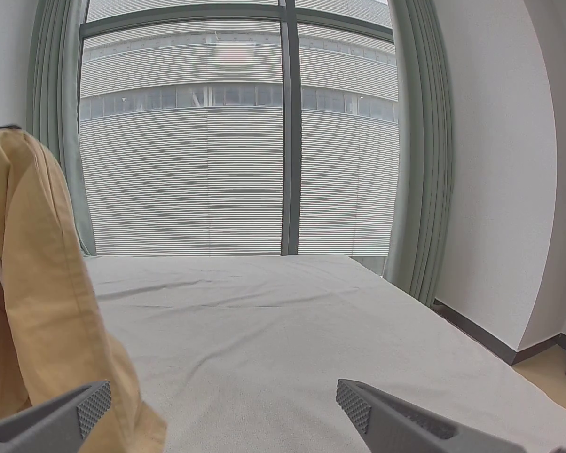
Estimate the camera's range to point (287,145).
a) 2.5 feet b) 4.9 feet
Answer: b
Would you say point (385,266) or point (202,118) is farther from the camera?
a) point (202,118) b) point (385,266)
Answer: b
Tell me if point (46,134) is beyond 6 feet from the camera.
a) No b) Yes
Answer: a
